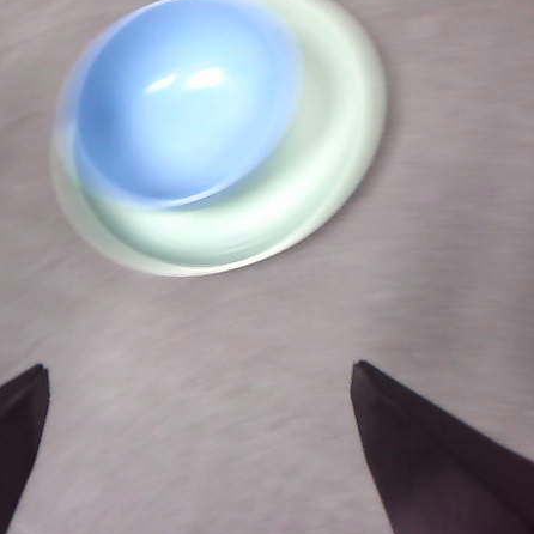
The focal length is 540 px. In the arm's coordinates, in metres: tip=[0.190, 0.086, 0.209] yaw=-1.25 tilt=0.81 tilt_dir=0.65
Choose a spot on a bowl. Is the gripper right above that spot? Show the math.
Bowl: at (184, 98)
Spot straight below the gripper: (312, 431)
Gap right in the image ≈ -0.072 m
Gap up in the image ≈ 0.224 m
Image right, in the arm's axes = (cos(yaw), sin(yaw)) = (cos(-1.25), sin(-1.25)) = (0.315, -0.949)
Image up, in the arm's axes = (-sin(yaw), cos(yaw)) = (0.949, 0.315)
Move = gap right * image right + gap up * image up = -0.072 * (0.315, -0.949) + 0.224 * (0.949, 0.315) = (0.190, 0.139) m
New position = tip + move = (0.190, 0.086) + (0.190, 0.139) = (0.380, 0.225) m
Length of the move = sqrt(0.190^2 + 0.139^2) = 0.235 m
Lined up (within 0.02 m)? 0.235 >= 0.02, so no
